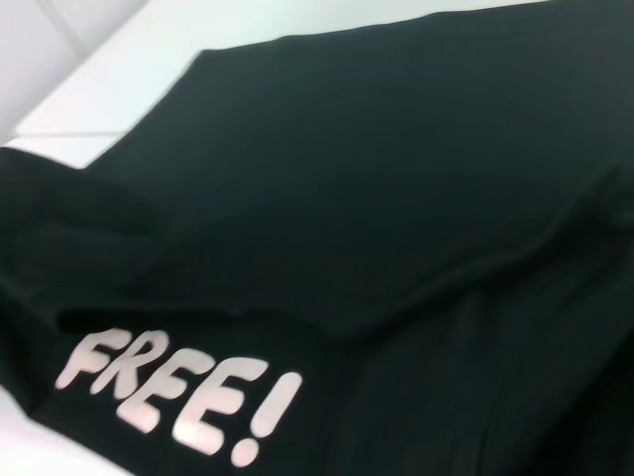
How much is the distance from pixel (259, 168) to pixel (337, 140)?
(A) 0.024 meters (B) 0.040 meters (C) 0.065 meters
(C) 0.065 meters
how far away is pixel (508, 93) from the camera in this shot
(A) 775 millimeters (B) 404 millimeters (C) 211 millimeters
(B) 404 millimeters
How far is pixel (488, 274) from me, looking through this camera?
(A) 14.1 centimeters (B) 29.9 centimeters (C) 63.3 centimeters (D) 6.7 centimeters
(B) 29.9 centimeters
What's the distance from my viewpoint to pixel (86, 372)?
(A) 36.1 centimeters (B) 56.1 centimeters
(A) 36.1 centimeters
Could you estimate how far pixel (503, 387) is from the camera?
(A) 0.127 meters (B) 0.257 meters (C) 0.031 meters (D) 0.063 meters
(B) 0.257 meters
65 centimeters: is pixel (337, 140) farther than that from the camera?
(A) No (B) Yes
(A) No
